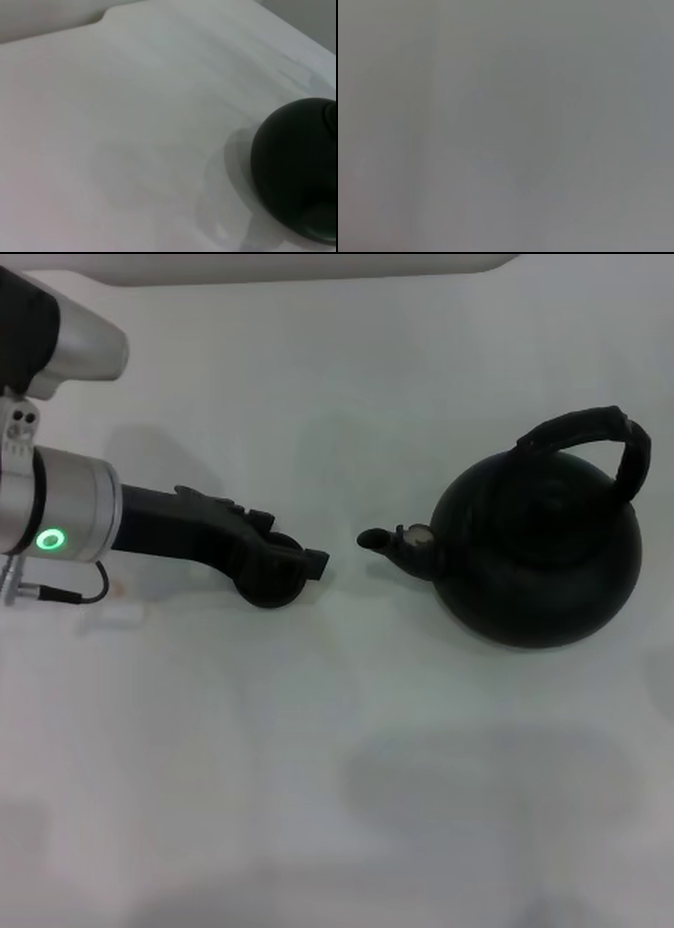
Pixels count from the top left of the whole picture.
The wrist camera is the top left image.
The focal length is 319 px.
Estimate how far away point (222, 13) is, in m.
0.522
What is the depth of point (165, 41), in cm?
41.8
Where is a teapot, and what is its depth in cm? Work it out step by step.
Position in the image: (297, 162)
Endpoints: (293, 102), (293, 230)
Span in pixels = 230 - 102 = 128 px
True span ≈ 11.0 cm
Distance = focal length × true span / span in pixels = 319 × 11.0 / 128 = 27.4 cm
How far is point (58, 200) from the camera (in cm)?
23.6
